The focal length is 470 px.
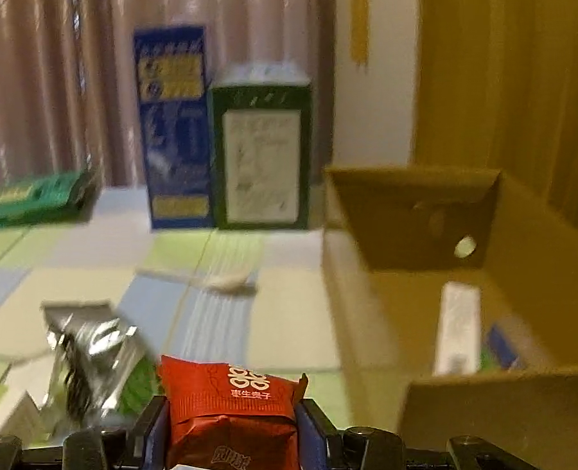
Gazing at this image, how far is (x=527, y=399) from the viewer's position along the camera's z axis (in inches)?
8.72

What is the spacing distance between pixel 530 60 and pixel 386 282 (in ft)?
1.757

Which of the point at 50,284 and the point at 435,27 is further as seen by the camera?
the point at 435,27

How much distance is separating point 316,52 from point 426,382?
144.4cm

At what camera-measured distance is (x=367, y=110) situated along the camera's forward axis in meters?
1.116

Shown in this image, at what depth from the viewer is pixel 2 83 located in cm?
142.9

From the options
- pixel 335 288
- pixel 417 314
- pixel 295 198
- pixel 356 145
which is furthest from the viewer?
pixel 356 145

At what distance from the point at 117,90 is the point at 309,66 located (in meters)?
0.633

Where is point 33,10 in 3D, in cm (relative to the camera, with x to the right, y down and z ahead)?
(-82.7, -79.4, 133.6)

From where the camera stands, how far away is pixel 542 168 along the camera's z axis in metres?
0.836

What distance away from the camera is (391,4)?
0.856 metres

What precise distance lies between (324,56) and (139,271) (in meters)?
1.176

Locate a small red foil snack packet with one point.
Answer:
[234,422]

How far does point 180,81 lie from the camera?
57.4cm

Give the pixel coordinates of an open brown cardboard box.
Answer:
(523, 416)

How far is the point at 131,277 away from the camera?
54.6 cm

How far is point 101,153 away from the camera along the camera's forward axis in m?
1.540

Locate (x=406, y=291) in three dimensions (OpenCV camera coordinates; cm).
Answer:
(13.4, 6.1, 53.3)

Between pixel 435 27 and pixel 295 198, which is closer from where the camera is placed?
pixel 295 198
